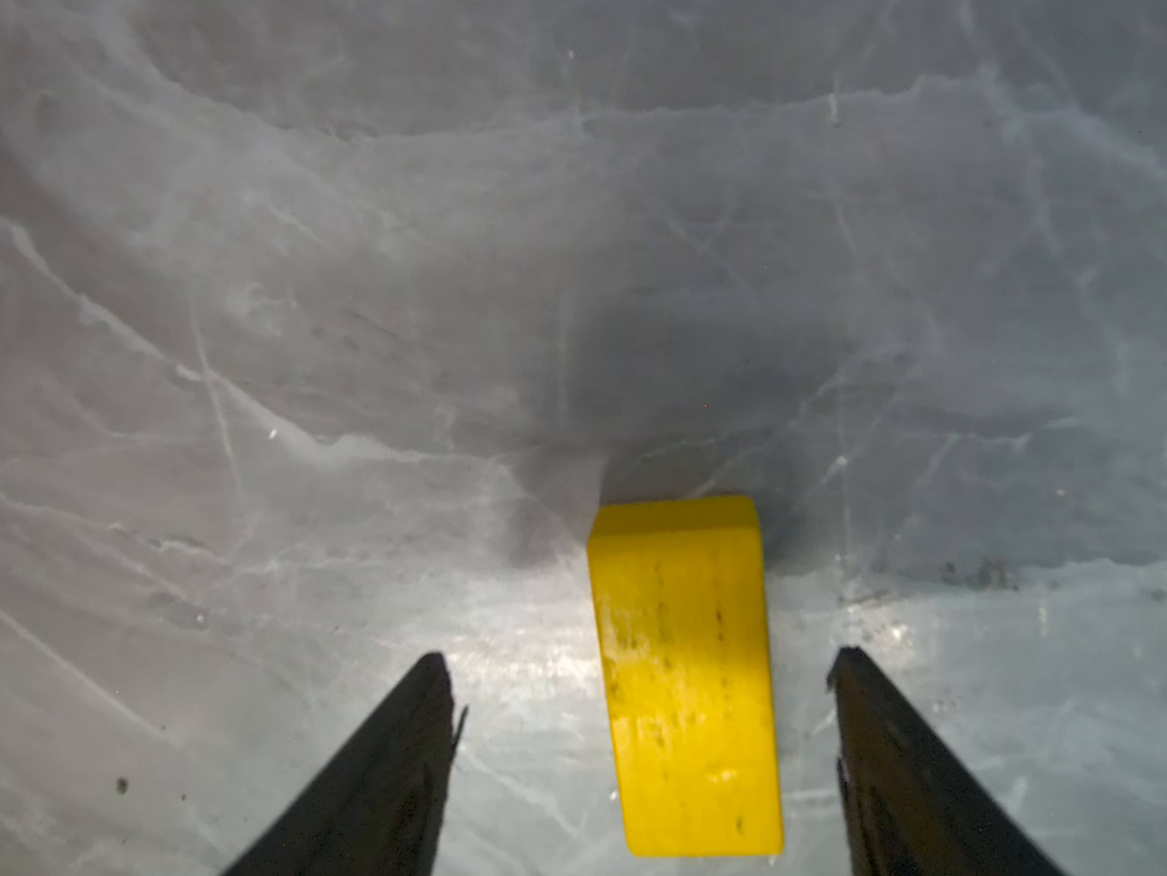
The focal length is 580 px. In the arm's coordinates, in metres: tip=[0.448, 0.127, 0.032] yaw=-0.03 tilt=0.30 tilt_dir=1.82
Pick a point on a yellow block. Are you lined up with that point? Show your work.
Yellow block: at (677, 573)
Where the gripper would land: (651, 669)
Gap right in the picture ≈ 0.003 m
Gap up in the picture ≈ 0.017 m
Picture right, in the arm's axes = (cos(yaw), sin(yaw)) = (cos(-0.03), sin(-0.03)) = (1.000, -0.030)
Picture up, in the arm's axes = (-sin(yaw), cos(yaw)) = (0.030, 1.000)
Move = gap right × picture right + gap up × picture up = 0.003 × (1.000, -0.030) + 0.017 × (0.030, 1.000) = (0.004, 0.017) m
Goal = tip + move = (0.448, 0.127) + (0.004, 0.017) = (0.452, 0.144) m
Length of the move = √(0.004² + 0.017²) = 0.017 m
Lined up (within 0.02 m)? 0.017 < 0.02, so yes
